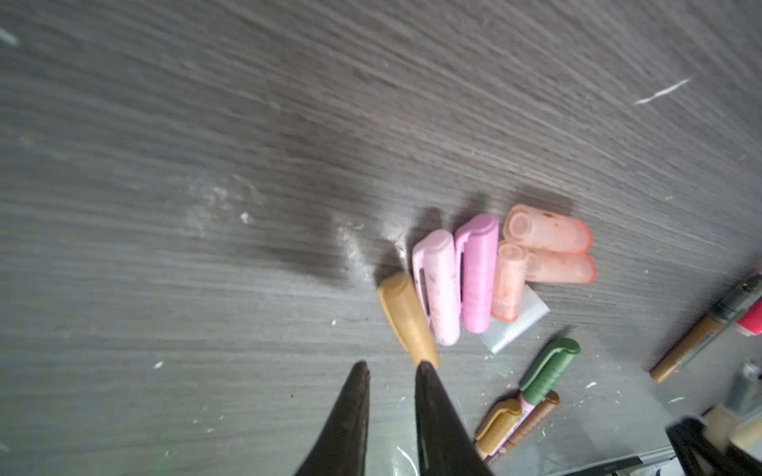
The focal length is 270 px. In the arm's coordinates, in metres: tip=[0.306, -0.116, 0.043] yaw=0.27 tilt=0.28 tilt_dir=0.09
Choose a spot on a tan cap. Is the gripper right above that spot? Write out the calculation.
Tan cap: pixel (406, 319)
Spot straight below the gripper: (369, 311)
Offset right in the picture: about 0.012 m
Offset up in the picture: about 0.008 m, ignoring height (the point only appears below the landing spot because of the viewpoint)
Picture right, in the arm's axes = (cos(yaw), sin(yaw)) = (cos(0.27), sin(0.27)) = (0.964, 0.267)
Picture up, in the arm's axes = (-sin(yaw), cos(yaw)) = (-0.267, 0.964)
Move = offset right * picture right + offset up * picture up = 0.012 * (0.964, 0.267) + 0.008 * (-0.267, 0.964) = (0.009, 0.011) m
Target = tip + move = (0.306, -0.116) + (0.009, 0.011) = (0.315, -0.105) m
Distance to move = sqrt(0.009^2 + 0.011^2) = 0.014 m
Lined up (within 0.02 m)? 0.014 < 0.02, so yes
